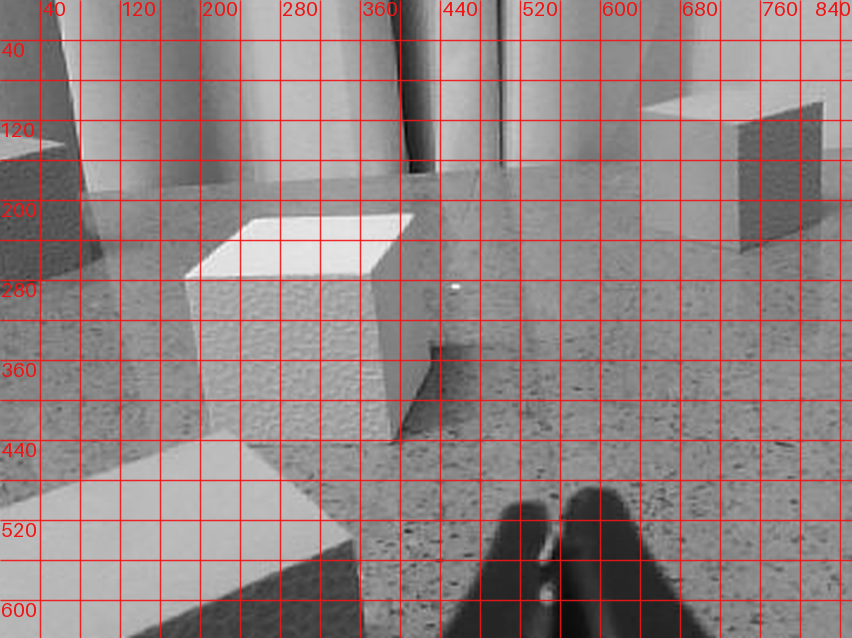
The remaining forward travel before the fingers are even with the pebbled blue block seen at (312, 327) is 9.5 in.
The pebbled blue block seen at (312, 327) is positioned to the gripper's left.
